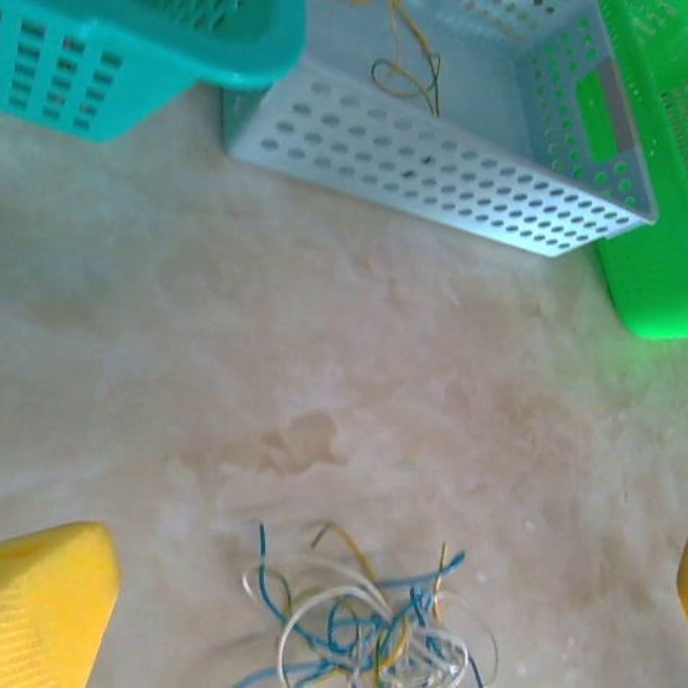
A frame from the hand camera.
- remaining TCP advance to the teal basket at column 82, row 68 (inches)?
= 5.2
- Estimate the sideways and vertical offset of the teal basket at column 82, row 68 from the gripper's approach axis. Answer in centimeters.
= 10.2 to the left, 7.4 up
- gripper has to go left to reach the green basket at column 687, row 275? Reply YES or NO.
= NO
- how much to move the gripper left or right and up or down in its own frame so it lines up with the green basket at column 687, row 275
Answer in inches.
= 8.3 to the right, 2.4 down
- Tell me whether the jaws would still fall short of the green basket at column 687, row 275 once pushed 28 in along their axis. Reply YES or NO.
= NO
